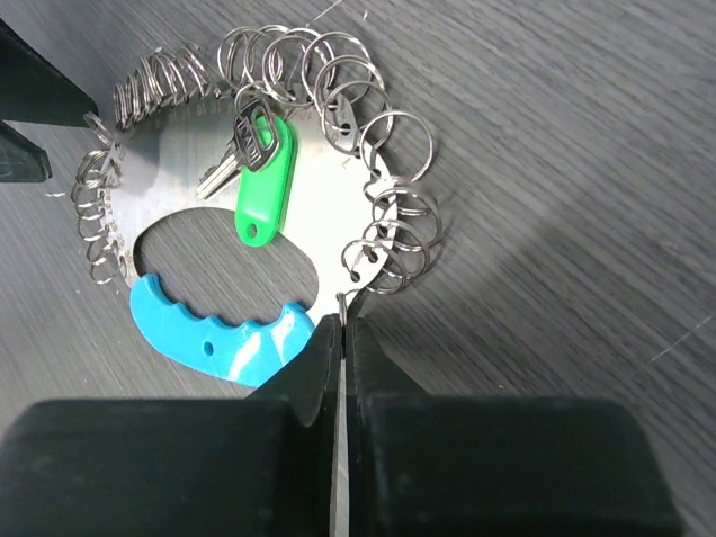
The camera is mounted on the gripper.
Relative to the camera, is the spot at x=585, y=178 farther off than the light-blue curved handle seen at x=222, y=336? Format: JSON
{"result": false}
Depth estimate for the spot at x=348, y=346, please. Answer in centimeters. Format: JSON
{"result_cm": 11.7}
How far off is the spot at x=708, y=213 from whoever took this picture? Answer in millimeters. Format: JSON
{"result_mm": 100}
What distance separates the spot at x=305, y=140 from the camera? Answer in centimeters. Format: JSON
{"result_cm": 15.5}
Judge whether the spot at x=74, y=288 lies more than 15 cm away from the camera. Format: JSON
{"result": true}
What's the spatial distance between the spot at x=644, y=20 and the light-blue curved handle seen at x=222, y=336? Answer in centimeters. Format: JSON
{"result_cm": 17.2}
